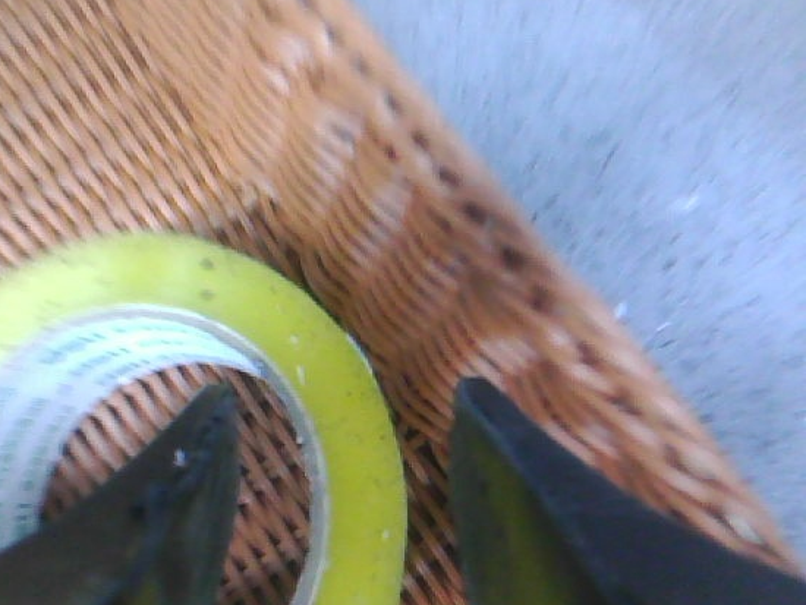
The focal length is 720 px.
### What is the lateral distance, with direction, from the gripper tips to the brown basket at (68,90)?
0.078 meters to the left

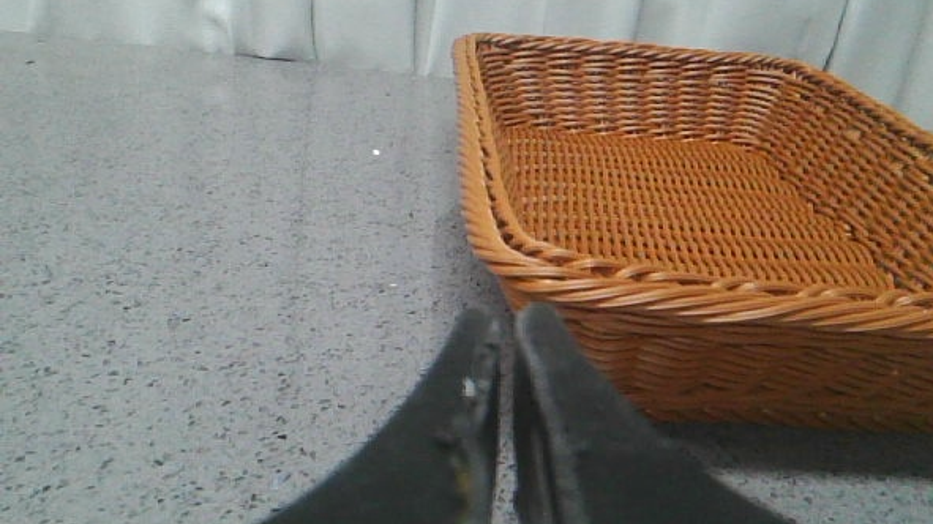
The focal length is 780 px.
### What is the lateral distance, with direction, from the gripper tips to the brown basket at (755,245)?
0.124 meters to the right

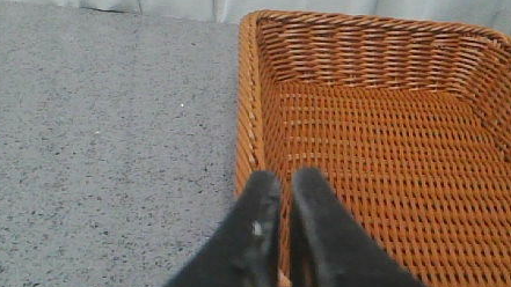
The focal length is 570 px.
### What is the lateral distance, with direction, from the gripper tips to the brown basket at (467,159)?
0.138 meters to the right

